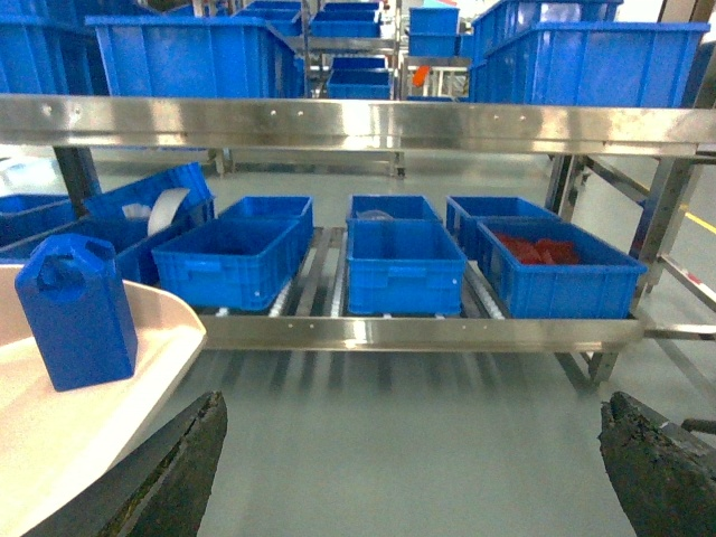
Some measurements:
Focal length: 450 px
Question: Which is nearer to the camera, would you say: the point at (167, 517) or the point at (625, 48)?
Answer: point at (167, 517)

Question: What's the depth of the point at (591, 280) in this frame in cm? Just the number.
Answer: 111.9

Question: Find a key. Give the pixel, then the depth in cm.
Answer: Key not found.

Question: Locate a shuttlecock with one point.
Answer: Not found.

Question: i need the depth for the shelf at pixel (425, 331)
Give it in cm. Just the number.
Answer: 108.3

